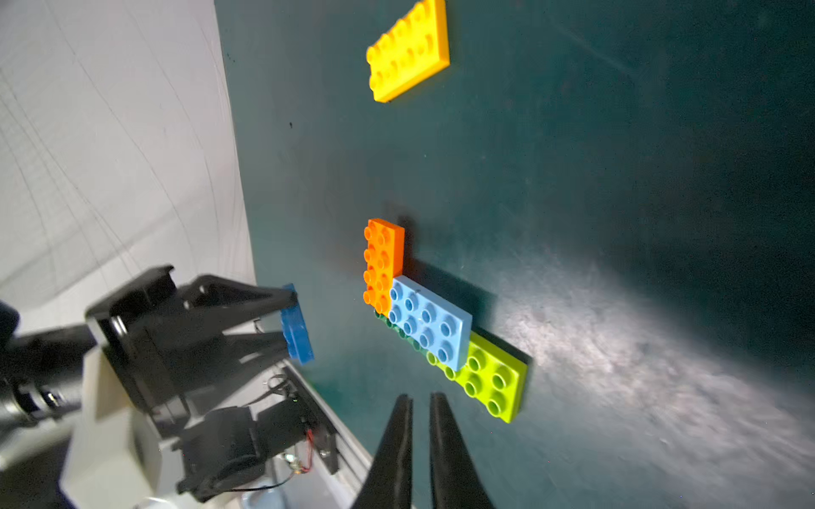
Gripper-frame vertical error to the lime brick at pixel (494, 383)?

down by 4.1 cm

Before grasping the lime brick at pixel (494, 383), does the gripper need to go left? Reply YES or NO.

NO

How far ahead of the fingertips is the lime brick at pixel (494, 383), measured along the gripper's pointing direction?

4.7 cm

